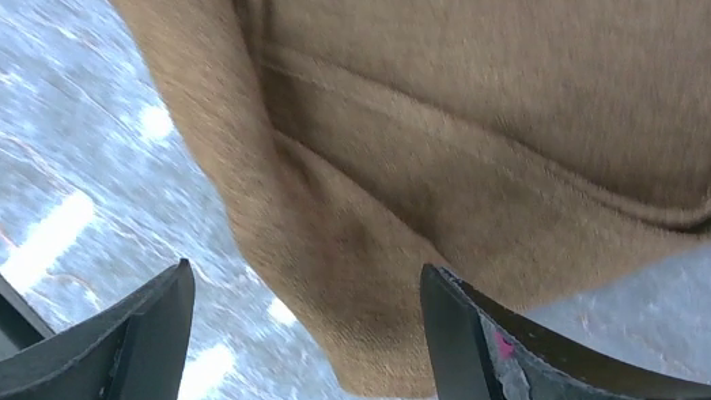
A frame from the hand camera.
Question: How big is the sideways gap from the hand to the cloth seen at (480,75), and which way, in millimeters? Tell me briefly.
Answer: Maybe 58 mm to the right.

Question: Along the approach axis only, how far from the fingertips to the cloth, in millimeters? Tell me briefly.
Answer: 65 mm more.

